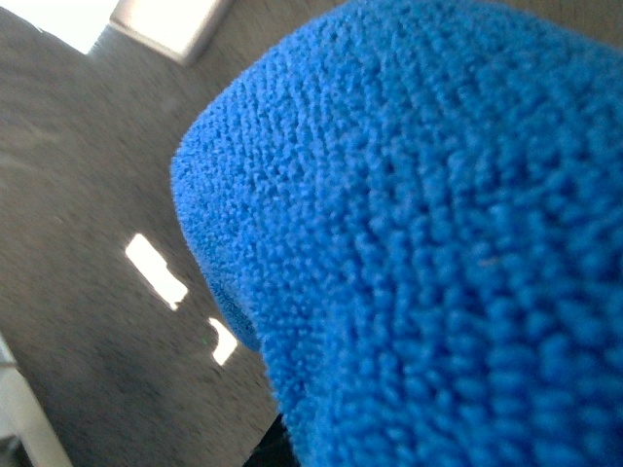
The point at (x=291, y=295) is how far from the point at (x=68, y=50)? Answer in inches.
About 16.5 in apart.

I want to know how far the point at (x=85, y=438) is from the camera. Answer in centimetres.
It's roughly 26.4 cm from the lens.

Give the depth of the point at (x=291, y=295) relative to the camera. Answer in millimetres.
Approximately 63 mm.

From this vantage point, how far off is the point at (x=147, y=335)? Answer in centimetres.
Approximately 26.4 cm.

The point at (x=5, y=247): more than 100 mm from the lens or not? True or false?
true

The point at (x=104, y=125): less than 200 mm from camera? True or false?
false

